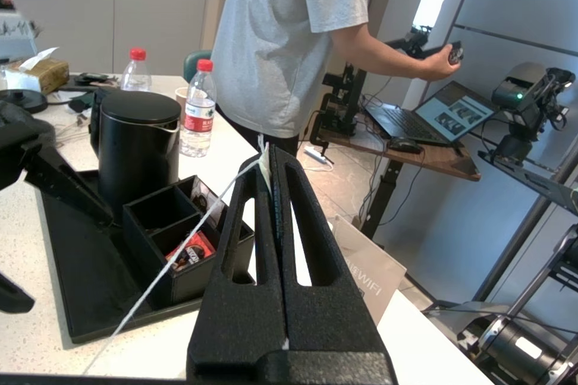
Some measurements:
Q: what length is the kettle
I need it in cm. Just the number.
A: 17.3
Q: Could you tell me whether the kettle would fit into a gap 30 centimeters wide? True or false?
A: true
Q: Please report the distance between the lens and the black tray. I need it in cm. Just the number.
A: 50.5
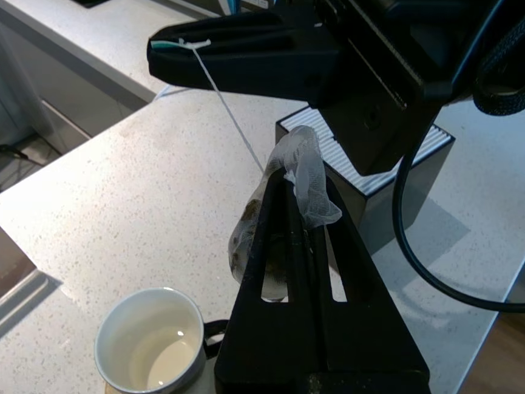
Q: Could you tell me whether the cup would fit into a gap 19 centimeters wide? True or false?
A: true
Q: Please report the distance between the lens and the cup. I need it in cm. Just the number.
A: 36.4
